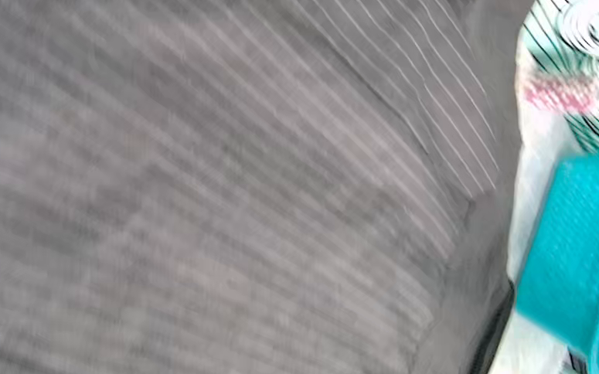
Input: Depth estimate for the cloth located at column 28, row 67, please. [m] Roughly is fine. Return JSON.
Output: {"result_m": 0.24}
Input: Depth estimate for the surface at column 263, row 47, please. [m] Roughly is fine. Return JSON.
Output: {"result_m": 0.34}
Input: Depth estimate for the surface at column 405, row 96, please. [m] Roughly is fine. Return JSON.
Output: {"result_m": 0.46}
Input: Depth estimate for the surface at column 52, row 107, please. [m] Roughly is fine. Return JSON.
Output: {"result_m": 0.25}
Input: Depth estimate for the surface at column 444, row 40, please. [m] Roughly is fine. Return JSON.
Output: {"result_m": 0.49}
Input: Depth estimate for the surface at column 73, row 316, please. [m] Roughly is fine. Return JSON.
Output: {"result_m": 0.29}
